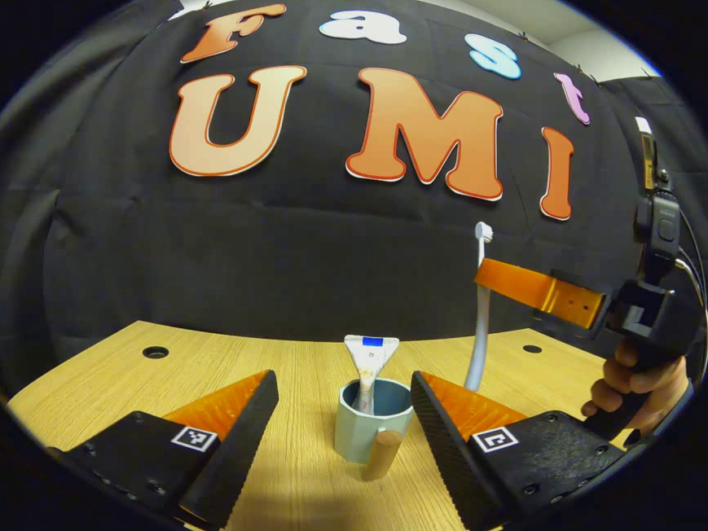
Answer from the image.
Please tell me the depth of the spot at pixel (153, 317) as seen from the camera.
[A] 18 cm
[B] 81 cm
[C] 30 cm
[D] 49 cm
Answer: D
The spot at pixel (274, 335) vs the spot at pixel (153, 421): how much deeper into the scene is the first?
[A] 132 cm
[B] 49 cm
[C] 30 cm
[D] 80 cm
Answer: B
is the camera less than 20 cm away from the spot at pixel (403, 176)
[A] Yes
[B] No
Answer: B
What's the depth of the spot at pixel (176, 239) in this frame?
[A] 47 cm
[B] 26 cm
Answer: A
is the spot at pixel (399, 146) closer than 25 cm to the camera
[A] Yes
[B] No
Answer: B
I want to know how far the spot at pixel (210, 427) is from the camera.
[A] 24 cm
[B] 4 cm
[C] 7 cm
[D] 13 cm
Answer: C
